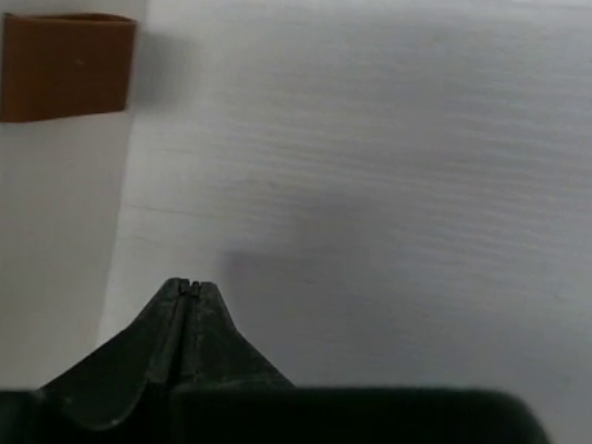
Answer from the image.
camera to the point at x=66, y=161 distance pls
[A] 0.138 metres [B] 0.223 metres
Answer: A
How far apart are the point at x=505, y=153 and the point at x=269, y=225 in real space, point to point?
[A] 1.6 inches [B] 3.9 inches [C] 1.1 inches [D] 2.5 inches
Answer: D
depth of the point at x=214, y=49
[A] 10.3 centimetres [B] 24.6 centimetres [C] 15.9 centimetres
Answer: C
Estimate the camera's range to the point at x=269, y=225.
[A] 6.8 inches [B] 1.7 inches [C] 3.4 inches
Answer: A
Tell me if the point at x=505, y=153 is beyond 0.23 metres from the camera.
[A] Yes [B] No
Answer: B
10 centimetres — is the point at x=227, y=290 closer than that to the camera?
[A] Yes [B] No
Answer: B
